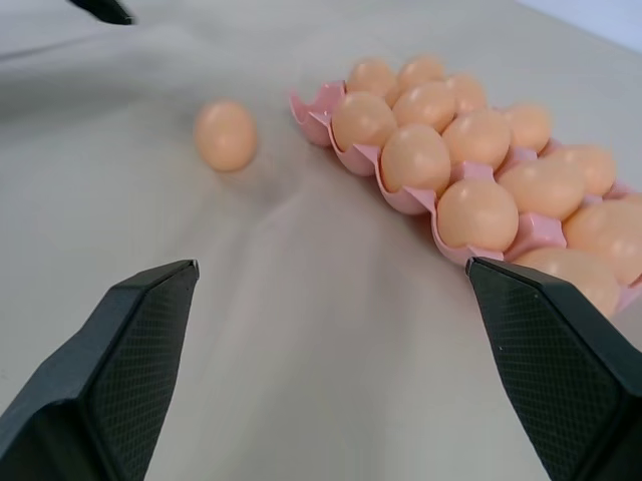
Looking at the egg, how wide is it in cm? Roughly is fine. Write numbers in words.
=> Four centimetres.
